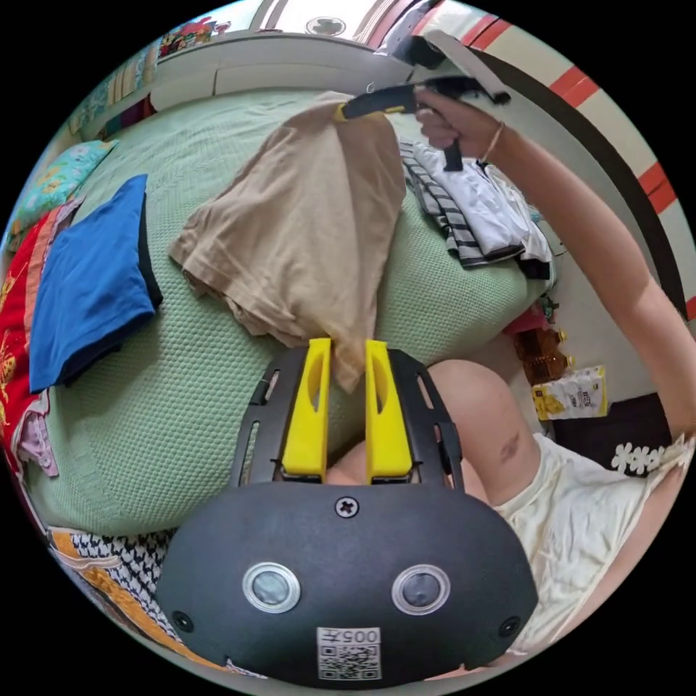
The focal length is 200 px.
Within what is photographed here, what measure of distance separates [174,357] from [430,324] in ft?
1.20

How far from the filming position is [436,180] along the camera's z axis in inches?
14.02

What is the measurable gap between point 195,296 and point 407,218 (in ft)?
1.27

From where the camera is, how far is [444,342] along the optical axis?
324 millimetres

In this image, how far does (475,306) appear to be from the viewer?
1.169 feet

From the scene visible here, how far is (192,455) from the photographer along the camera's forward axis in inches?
7.06

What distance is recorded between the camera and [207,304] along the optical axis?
0.699ft

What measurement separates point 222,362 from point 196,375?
3.6 centimetres

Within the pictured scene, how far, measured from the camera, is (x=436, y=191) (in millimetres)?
349

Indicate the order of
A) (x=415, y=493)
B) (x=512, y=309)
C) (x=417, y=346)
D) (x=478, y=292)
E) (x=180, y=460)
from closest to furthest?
(x=415, y=493)
(x=180, y=460)
(x=417, y=346)
(x=478, y=292)
(x=512, y=309)

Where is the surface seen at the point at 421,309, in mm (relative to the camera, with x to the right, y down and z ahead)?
(113, -70, 308)

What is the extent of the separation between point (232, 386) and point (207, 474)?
0.378ft

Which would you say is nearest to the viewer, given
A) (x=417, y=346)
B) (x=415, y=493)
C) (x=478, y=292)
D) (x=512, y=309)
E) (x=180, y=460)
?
(x=415, y=493)

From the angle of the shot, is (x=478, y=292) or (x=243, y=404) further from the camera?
(x=478, y=292)

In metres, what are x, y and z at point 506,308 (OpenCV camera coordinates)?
(0.390, -0.111, 0.415)

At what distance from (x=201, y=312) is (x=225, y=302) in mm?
34

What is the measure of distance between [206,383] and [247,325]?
0.09 meters

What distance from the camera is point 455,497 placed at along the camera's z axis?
0.05m

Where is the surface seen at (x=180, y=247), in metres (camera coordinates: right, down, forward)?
(-0.233, -0.144, 0.198)

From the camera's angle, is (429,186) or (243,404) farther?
(429,186)

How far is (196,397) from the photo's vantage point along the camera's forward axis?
19.5 cm

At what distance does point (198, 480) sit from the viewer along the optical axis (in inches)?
6.89

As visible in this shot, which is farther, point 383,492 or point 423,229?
point 423,229
